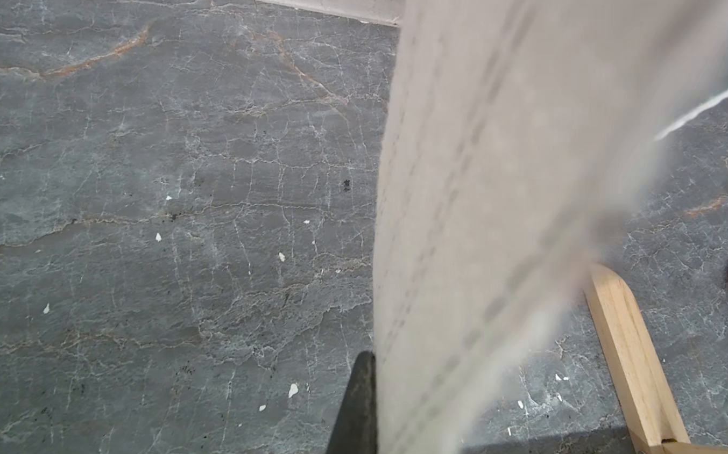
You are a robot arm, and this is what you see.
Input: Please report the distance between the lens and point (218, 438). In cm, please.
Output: 19.5 cm.
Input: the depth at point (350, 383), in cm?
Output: 7.7 cm.
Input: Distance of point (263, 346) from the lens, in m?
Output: 0.212 m.
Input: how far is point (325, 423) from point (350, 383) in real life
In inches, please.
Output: 5.7 in.
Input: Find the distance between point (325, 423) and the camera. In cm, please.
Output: 20.5 cm.
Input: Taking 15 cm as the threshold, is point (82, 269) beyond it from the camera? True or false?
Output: True.
